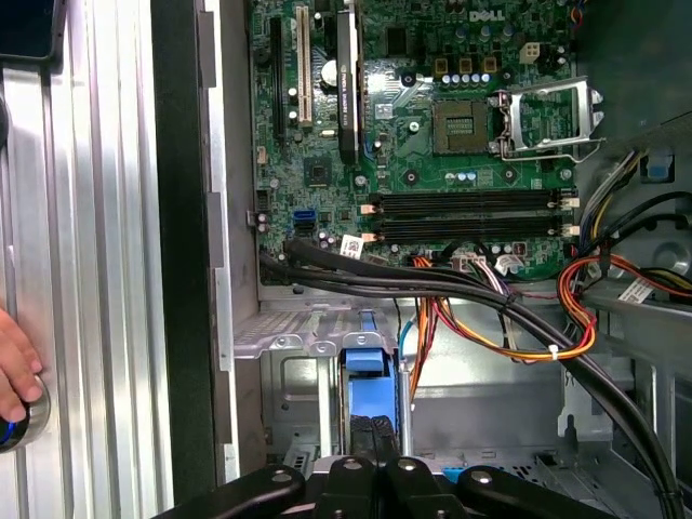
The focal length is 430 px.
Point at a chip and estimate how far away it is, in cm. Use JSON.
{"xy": [460, 121], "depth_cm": 32.4}
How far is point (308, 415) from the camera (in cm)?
34.9
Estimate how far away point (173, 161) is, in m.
0.17
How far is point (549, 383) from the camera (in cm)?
34.6
